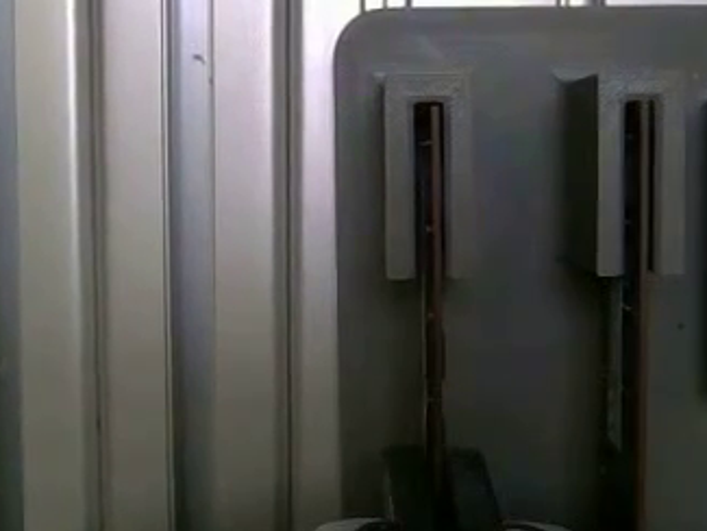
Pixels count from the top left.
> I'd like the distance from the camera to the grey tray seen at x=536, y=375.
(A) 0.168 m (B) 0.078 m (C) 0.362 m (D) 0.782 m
A
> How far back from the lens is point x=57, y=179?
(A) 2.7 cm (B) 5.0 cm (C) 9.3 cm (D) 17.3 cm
D
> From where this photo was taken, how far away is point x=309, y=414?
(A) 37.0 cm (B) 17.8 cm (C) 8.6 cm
B
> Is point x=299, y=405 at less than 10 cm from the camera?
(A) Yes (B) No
B
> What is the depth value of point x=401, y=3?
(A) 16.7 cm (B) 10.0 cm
A
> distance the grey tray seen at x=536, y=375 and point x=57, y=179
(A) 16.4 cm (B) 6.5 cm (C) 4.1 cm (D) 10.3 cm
D
